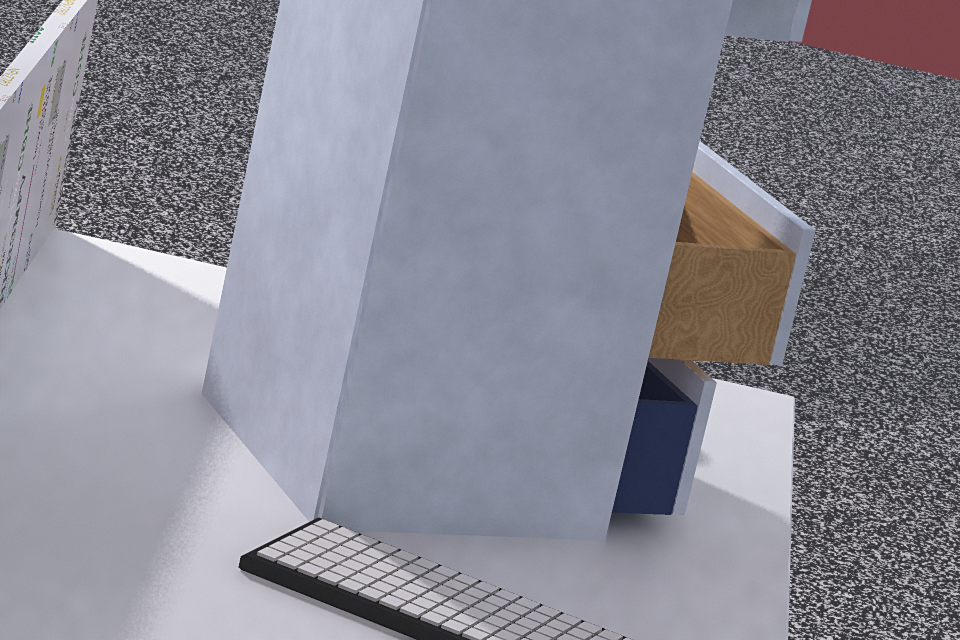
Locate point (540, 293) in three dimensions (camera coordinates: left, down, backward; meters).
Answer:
(-0.051, -0.022, -3.374)

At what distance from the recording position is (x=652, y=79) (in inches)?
131.46

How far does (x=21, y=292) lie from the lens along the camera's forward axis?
149.02 inches

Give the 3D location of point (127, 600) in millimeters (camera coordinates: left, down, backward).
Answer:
(276, 219, -3151)

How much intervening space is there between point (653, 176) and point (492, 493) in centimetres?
30.5

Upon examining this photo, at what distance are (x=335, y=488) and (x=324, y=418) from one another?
59mm

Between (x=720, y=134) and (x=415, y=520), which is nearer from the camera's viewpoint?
(x=415, y=520)

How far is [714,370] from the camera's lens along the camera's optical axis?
610.4 cm

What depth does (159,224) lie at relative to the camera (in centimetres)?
621.0

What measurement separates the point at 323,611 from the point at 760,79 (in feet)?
15.647

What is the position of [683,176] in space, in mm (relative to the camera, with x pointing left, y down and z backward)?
(-171, -121, -3386)

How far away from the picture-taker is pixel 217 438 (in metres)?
3.529

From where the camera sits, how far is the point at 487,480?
3.423 meters

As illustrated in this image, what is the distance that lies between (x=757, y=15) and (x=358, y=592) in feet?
1.966

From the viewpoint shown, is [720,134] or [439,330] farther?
[720,134]

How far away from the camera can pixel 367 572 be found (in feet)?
10.707

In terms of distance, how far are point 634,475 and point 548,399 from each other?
0.139 meters

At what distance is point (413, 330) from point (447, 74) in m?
0.223

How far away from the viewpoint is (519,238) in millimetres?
3347

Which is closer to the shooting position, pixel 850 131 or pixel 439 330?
pixel 439 330

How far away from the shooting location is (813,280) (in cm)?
666.3
